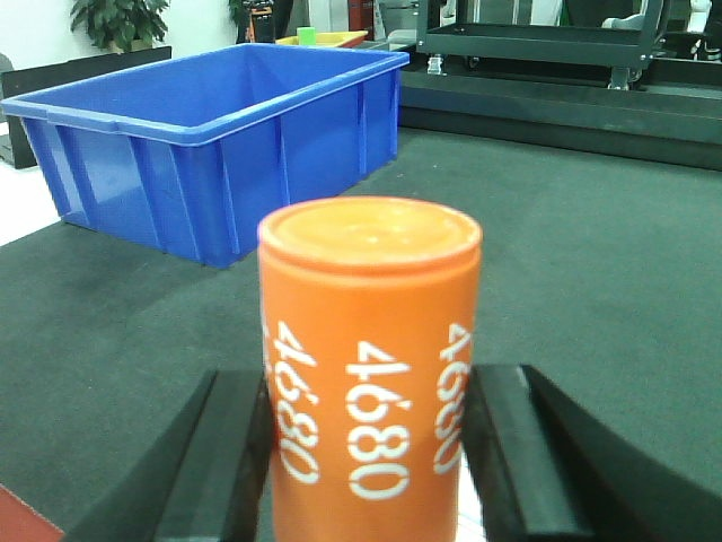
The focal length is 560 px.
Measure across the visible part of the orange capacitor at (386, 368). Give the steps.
Physical size ≈ 3.8 cm
Edge pixels: (265, 368), (469, 368)
Size in pixels = 469 - 265 = 204 px
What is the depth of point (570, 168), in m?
0.86
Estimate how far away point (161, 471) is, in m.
0.08
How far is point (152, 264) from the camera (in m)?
0.67
